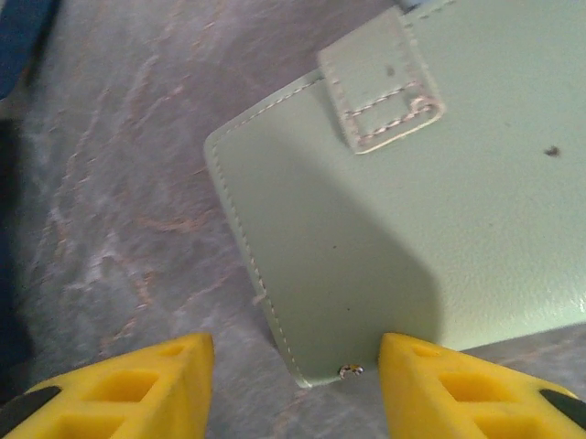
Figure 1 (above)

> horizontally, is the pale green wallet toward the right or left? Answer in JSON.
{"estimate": "right"}
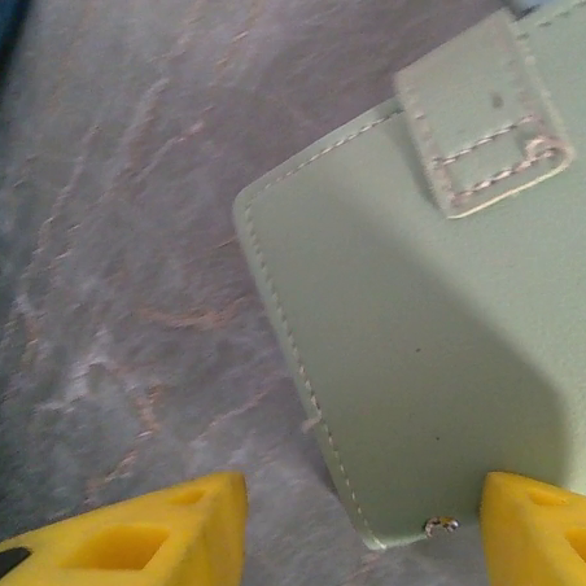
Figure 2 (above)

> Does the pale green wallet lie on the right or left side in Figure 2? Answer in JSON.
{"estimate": "right"}
